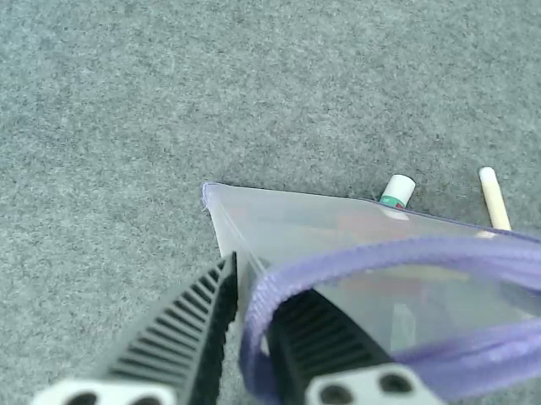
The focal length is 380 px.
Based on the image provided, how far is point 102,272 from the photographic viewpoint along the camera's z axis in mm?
278

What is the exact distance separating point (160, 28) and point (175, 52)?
26 mm

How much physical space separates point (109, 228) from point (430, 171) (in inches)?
10.31

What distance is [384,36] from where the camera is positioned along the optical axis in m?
0.349

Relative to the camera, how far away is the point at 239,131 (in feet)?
1.026

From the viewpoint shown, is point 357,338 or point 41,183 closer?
point 357,338

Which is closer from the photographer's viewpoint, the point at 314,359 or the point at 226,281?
the point at 314,359

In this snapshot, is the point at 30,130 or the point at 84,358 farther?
the point at 30,130

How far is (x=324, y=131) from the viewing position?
32.1 centimetres

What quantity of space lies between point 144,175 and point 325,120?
0.508ft

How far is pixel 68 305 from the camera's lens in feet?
0.886

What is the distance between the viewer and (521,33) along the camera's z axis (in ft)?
1.209

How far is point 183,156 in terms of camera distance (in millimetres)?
303

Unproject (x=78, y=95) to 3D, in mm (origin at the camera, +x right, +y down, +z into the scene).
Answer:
(-151, -85, 304)

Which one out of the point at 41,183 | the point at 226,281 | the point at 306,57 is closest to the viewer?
the point at 226,281

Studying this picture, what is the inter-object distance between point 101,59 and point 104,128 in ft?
0.198

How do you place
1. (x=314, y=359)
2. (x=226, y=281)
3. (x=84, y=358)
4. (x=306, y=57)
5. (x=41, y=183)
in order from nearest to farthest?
1. (x=314, y=359)
2. (x=226, y=281)
3. (x=84, y=358)
4. (x=41, y=183)
5. (x=306, y=57)

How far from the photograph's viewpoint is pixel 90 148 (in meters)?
0.296

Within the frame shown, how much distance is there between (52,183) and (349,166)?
231 millimetres

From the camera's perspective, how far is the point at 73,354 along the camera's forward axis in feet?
0.865

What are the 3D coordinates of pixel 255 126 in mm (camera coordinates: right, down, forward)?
(-11, -62, 315)

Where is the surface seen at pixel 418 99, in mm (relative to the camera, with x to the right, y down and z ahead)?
(131, -90, 338)

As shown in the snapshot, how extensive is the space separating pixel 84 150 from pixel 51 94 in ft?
0.177
